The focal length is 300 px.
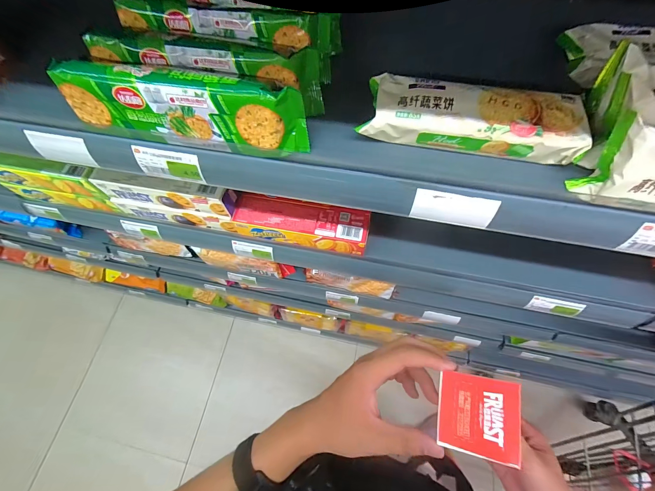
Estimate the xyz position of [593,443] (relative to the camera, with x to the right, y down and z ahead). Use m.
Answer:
(0.587, 0.439, 0.657)

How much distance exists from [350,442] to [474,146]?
29.3 cm

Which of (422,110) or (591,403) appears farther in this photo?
(591,403)

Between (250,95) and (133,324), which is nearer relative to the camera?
(250,95)

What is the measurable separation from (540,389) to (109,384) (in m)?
2.180

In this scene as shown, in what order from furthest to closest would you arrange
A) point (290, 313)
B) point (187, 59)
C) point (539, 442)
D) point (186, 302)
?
point (186, 302)
point (290, 313)
point (539, 442)
point (187, 59)

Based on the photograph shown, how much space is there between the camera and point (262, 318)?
126.3cm

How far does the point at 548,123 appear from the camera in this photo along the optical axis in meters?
0.268

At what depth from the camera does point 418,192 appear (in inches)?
11.89

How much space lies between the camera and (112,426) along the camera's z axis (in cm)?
157.1

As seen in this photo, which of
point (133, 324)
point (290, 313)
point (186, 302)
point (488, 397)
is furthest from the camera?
point (133, 324)

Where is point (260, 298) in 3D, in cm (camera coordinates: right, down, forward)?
(-24.6, 19.6, 109.9)

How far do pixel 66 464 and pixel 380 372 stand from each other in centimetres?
193.8

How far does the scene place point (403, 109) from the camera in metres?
0.282

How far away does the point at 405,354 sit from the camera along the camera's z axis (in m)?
0.254

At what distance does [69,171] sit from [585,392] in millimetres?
1848

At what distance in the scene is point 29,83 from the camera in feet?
1.348

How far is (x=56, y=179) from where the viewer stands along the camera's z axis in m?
0.511

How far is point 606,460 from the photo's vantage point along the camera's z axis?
63.7 centimetres

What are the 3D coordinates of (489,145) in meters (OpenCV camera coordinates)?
(0.156, -0.096, 0.286)

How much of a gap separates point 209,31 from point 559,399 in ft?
5.933

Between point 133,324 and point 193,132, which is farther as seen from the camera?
point 133,324

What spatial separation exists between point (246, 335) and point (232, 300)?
1.011 feet
